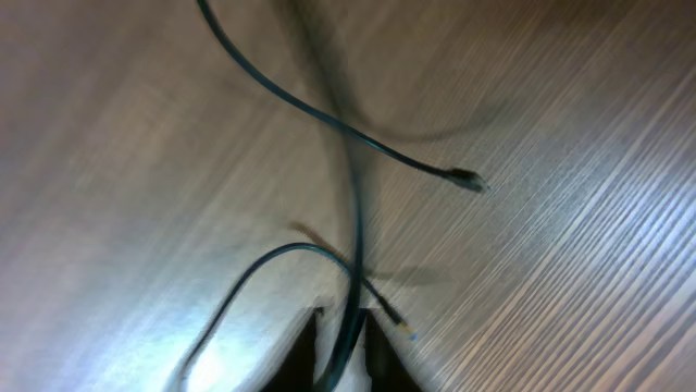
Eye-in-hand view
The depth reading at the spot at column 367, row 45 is 280 millimetres.
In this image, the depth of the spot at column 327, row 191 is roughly 294 millimetres.
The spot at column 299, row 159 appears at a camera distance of 292 millimetres.
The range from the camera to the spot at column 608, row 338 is 301 millimetres.
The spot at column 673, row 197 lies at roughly 286 millimetres from the camera.
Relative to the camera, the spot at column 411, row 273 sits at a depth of 300 millimetres.
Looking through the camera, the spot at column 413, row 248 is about 297 millimetres away.
